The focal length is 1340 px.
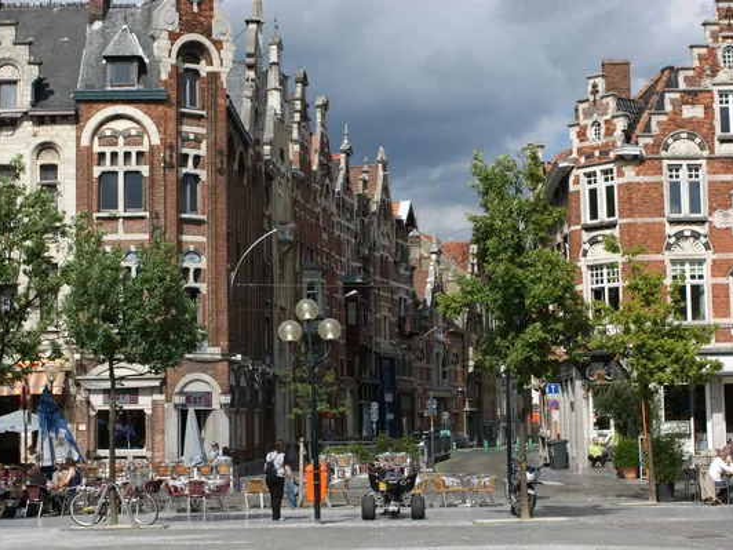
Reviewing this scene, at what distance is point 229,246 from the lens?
50.7 m

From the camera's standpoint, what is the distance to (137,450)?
1859 inches

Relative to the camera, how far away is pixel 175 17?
49.2 metres

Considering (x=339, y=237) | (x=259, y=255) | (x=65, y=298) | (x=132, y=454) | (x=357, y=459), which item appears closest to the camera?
(x=65, y=298)

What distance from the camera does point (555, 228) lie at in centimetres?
5290

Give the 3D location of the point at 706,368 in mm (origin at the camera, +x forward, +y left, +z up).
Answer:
(35472, -8962, -2472)

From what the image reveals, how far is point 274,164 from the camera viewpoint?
61.7 m

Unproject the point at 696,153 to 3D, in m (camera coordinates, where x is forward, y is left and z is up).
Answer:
(45.93, -11.27, 4.14)

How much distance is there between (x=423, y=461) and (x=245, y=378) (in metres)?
7.73

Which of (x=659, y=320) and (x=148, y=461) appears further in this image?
(x=148, y=461)

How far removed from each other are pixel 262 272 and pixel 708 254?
799 inches

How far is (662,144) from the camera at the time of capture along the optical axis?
4598 centimetres

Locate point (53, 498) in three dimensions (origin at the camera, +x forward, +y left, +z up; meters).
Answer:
(31.79, 7.44, -5.30)

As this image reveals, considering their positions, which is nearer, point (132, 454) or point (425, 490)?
point (425, 490)

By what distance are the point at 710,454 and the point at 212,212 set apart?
19397 millimetres

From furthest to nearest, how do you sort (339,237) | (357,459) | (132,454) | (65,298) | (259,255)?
(339,237)
(259,255)
(132,454)
(357,459)
(65,298)

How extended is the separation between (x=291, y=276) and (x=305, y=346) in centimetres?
409

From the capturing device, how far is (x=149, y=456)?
154 feet

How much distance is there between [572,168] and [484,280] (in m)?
18.2

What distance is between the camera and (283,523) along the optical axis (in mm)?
28035

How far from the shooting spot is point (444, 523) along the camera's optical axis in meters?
26.8

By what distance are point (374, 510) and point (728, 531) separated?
763 centimetres
